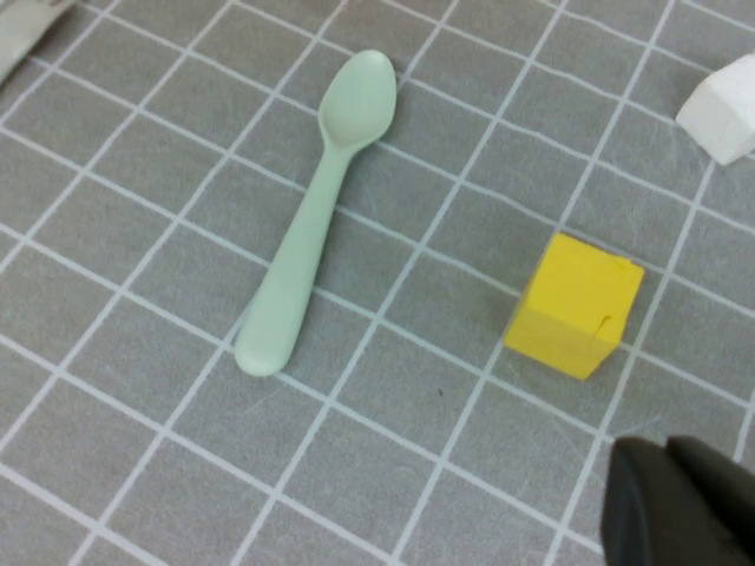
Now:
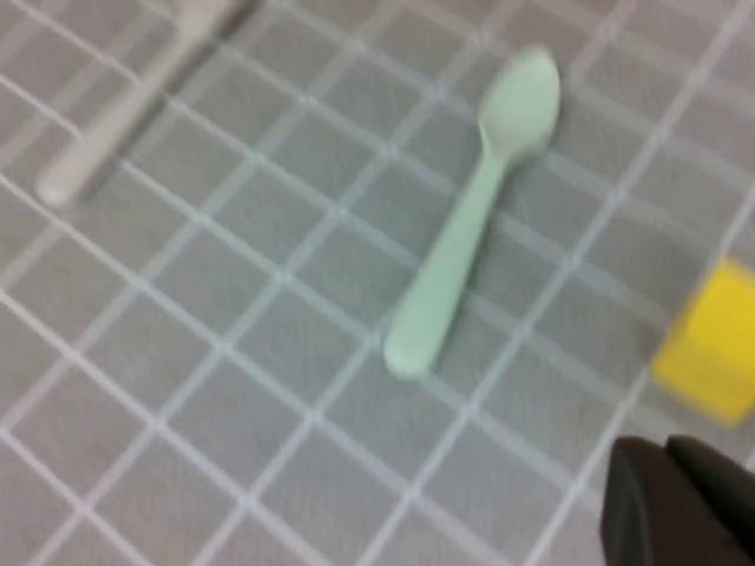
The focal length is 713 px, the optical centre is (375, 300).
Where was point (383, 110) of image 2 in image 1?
[219, 114]
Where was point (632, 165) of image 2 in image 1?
[468, 151]
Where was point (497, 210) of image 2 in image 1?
[342, 206]
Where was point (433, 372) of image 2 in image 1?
[289, 368]
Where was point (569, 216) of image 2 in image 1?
[412, 204]
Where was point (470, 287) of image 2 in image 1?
[318, 283]
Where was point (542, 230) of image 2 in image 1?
[387, 219]
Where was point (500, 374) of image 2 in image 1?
[357, 364]
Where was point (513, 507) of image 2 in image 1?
[380, 495]
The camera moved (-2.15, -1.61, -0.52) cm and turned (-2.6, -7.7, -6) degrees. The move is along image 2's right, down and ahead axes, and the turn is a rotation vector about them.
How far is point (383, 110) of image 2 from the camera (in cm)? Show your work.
In image 1: (219, 114)
Lens distortion: small
With the camera's turn undone = (219, 114) rotated by (2.6, 7.7, 6) degrees = (337, 72)
Parallax in x = 337 - 383 = -46 px
Pixels from centre = 337 - 375 = -38 px
Depth = (focal length * move right - pixels from centre * move ahead) / parallax = (713 * (-2.15) - (-38) * (-0.52)) / (-46) = (-1532.95 - 19.76) / (-46) = -1552.71 / (-46) = 33.8 cm
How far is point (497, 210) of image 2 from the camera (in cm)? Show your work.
In image 1: (342, 206)
Lens distortion: small
With the camera's turn undone = (342, 206) rotated by (2.6, 7.7, 6) degrees = (450, 175)
Parallax in x = 450 - 497 = -47 px
Pixels from centre = 450 - 375 = 75 px
Depth = (focal length * move right - pixels from centre * move ahead) / parallax = (713 * (-2.15) - 75 * (-0.52)) / (-47) = (-1532.95 - (-39)) / (-47) = -1493.95 / (-47) = 31.8 cm
